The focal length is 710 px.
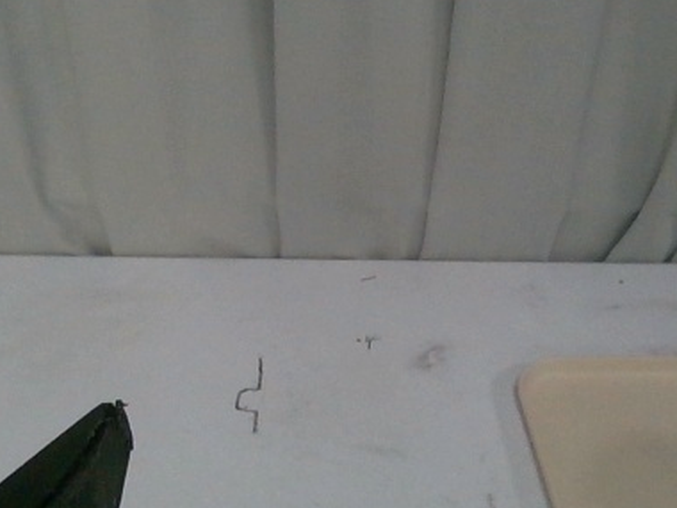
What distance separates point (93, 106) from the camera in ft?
1.656

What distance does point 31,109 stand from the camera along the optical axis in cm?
51.6

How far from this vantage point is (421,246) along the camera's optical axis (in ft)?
1.989

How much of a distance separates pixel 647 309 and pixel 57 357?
17.75 inches

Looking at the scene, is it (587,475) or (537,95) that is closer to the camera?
(587,475)

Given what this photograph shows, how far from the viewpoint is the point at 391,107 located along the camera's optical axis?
0.514 m

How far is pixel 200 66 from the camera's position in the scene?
49.2cm

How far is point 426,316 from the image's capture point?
55.2 centimetres

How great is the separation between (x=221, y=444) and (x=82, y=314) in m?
0.183

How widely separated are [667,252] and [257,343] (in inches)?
14.40

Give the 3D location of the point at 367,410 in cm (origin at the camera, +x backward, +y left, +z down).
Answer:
(-46.2, -1.9, 10.1)

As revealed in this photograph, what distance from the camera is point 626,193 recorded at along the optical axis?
1.895 ft

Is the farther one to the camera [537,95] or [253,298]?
[253,298]

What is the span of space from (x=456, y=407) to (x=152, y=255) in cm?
29.4

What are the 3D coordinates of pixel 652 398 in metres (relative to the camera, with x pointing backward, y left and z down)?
(-0.475, -0.210, 0.097)

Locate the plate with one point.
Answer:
(658,469)

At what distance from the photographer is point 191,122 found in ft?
1.702

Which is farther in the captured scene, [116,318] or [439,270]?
[439,270]
